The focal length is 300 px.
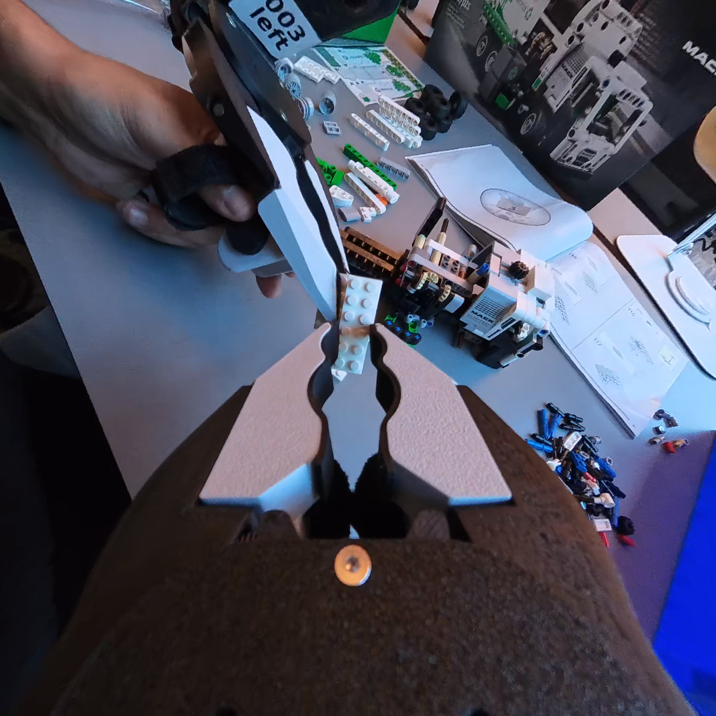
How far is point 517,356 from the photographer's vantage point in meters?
0.242

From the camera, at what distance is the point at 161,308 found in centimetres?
19.9

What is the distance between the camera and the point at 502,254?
0.231 metres

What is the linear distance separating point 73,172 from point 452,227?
31.5 cm

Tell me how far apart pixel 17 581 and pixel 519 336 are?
316 millimetres

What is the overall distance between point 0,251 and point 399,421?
1.231 m

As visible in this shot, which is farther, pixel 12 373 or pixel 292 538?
pixel 12 373

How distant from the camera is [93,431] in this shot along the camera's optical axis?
16.6cm

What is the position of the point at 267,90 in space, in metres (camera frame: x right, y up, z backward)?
(-0.046, 0.137, -0.154)

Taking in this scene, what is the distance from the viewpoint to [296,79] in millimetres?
322

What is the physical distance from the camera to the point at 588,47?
14.03 inches

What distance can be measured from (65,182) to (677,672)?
1.709 ft

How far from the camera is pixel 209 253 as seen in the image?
22.6 cm

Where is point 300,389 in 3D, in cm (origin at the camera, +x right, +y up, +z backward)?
(-1.8, -1.0, -9.3)

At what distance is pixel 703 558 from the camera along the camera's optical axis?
9.13 inches

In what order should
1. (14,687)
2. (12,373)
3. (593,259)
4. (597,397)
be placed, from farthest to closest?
1. (593,259)
2. (597,397)
3. (12,373)
4. (14,687)

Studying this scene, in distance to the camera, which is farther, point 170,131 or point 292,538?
point 170,131
